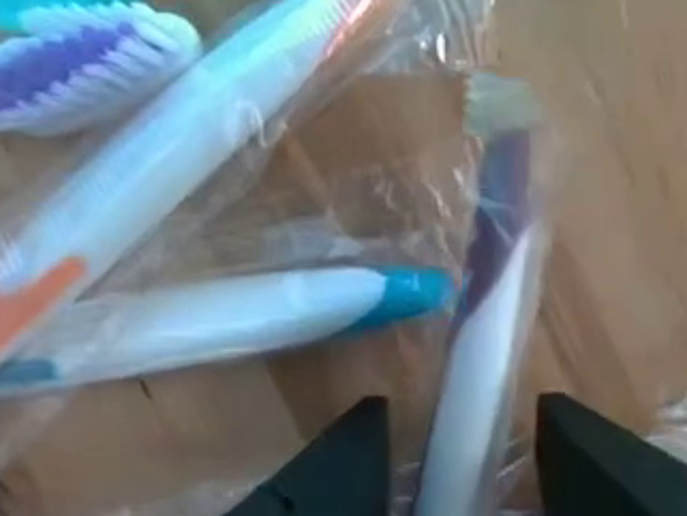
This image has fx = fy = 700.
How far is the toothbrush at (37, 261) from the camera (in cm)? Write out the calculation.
Real size: about 1.2 cm
Endpoints: (14, 236), (72, 299)
Size in the image = sqrt((72 - 14)^2 + (299 - 236)^2) = 86 px
Distance = focal length * real size / size in the image = 700 * 1.2 / 86 = 9.8 cm
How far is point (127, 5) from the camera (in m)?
0.094
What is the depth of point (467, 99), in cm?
10.9
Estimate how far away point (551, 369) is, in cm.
11.4
